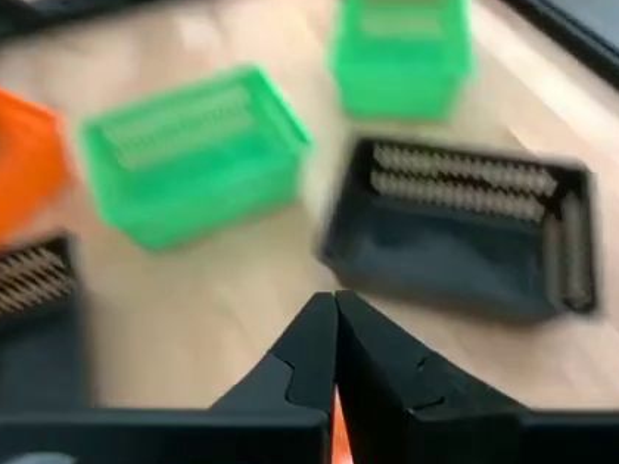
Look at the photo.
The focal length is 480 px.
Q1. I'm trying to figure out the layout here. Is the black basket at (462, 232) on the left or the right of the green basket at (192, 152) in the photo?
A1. right

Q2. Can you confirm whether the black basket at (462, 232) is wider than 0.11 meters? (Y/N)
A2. Y

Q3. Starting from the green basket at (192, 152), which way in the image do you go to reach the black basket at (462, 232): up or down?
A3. down

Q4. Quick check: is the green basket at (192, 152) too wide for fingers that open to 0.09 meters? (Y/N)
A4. Y

